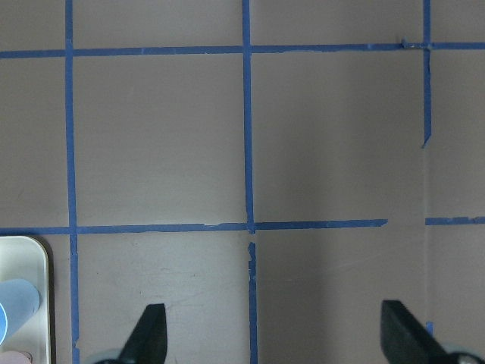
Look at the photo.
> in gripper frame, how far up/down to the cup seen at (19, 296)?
down: 0.111 m
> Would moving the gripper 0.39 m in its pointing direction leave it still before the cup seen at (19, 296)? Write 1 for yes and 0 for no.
0
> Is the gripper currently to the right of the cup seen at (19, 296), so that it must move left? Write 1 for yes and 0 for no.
1
